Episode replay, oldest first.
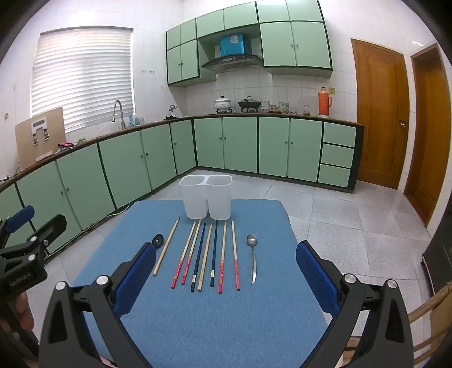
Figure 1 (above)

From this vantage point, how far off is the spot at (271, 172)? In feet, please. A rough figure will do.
7 feet.
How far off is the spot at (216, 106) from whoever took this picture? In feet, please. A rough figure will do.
7 feet.
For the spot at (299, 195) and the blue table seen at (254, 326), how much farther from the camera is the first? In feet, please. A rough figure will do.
5 feet.
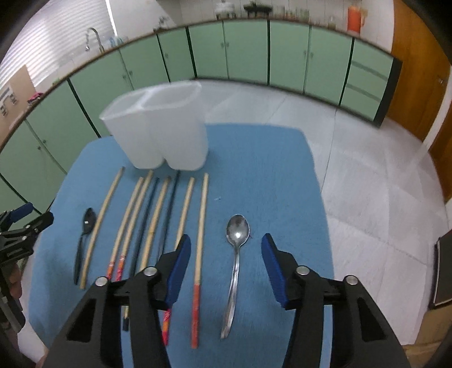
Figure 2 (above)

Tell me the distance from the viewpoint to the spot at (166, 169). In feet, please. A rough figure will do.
1 foot.
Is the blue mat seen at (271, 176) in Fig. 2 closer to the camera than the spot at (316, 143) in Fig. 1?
Yes.
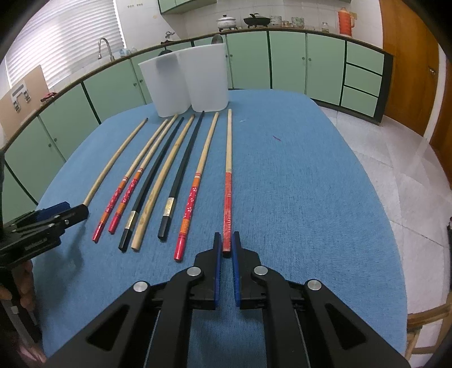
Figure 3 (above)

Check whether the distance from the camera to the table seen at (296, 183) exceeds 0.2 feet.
Yes.
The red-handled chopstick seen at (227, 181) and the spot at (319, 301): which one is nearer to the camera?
The spot at (319, 301).
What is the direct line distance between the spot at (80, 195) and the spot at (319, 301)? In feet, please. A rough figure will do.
1 foot.
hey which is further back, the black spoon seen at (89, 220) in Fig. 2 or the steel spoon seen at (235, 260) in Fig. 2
The black spoon.
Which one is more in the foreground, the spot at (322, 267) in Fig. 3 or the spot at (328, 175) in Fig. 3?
The spot at (322, 267) in Fig. 3.
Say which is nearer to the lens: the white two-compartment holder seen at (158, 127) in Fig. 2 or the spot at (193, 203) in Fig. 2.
The white two-compartment holder seen at (158, 127) in Fig. 2.
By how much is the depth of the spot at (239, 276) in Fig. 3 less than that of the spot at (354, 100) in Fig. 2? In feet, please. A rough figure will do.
3 feet.
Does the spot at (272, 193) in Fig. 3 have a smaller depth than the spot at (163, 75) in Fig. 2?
Yes.
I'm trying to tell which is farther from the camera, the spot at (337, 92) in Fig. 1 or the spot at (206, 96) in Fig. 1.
The spot at (206, 96) in Fig. 1.
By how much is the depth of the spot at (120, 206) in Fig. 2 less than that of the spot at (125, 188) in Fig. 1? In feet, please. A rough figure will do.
4 feet.
